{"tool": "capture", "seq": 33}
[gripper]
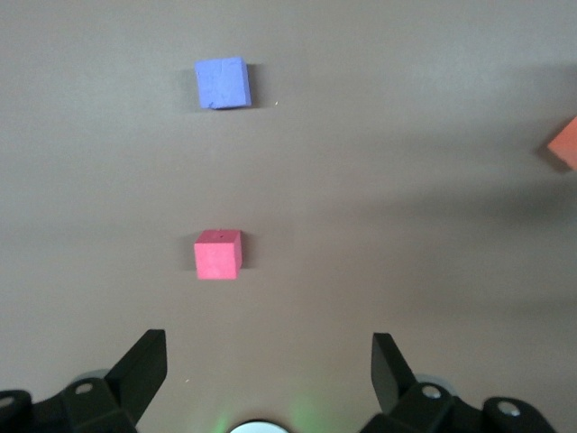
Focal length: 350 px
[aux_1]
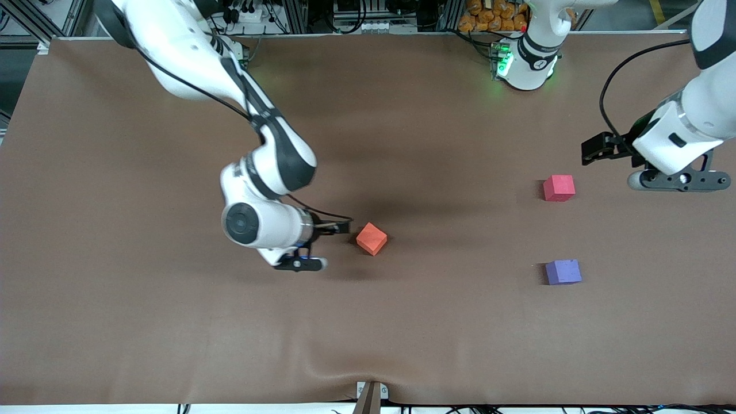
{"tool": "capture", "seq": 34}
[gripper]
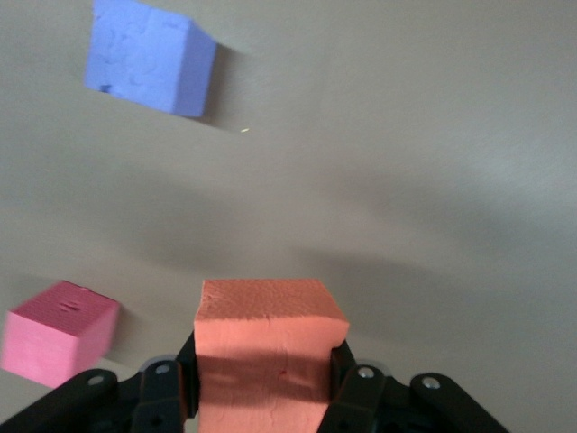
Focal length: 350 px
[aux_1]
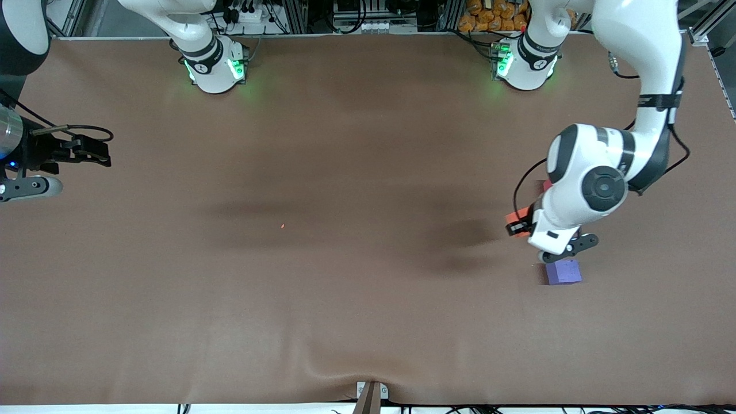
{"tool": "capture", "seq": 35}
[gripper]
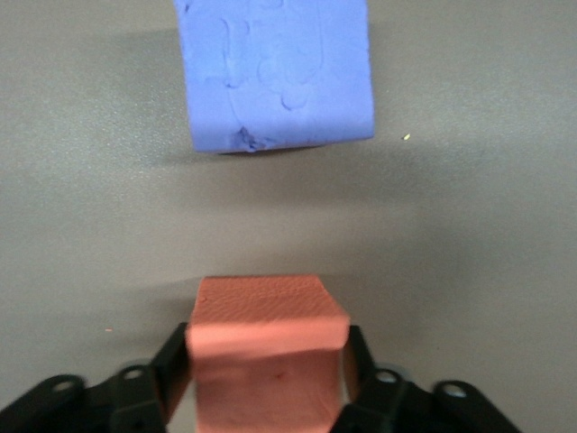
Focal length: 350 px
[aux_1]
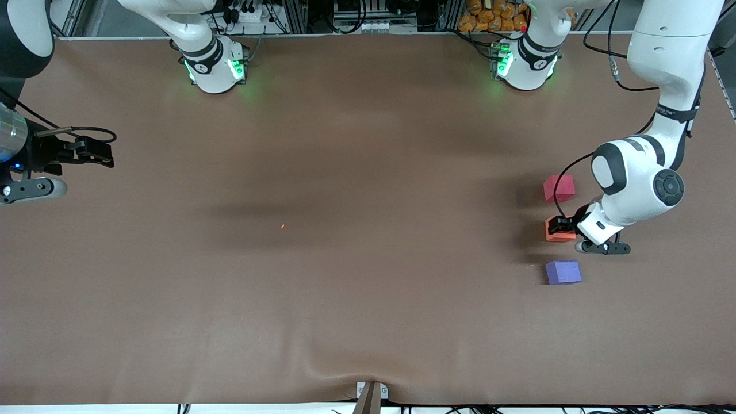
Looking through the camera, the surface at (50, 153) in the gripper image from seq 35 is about 16 cm away.
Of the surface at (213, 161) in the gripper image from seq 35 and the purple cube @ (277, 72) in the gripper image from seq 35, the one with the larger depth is the surface at (213, 161) in the gripper image from seq 35.
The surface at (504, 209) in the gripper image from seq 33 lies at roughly 56 cm from the camera.
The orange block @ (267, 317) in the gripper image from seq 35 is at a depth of 13 cm.
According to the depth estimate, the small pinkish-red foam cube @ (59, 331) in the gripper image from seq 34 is 28 cm from the camera.
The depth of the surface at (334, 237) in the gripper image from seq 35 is 19 cm.
